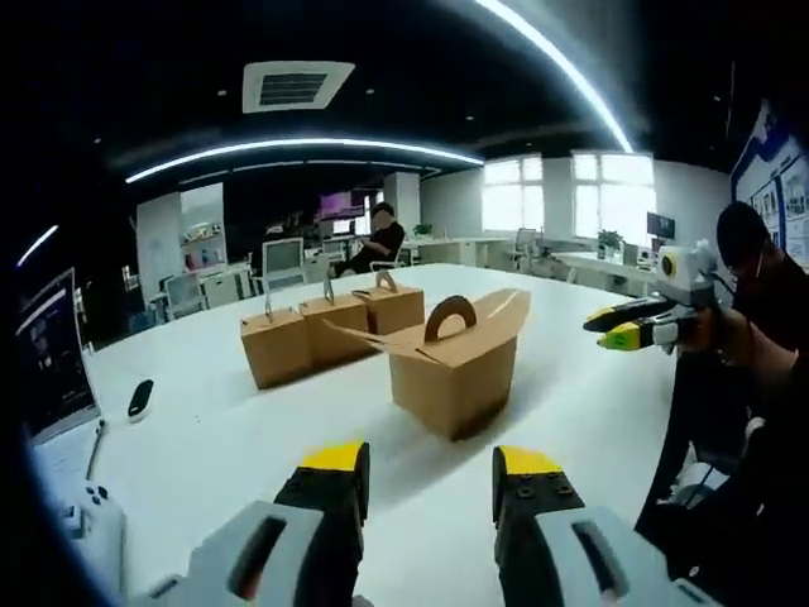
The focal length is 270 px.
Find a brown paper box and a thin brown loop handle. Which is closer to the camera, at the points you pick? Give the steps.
Brown paper box: at (395, 304), depth ≈ 43.2 cm
Thin brown loop handle: at (456, 304), depth ≈ 26.2 cm
Comparison: 26.2 < 43.2
Answer: thin brown loop handle
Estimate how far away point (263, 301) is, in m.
0.833
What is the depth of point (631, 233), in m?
3.234
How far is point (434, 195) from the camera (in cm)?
612.7
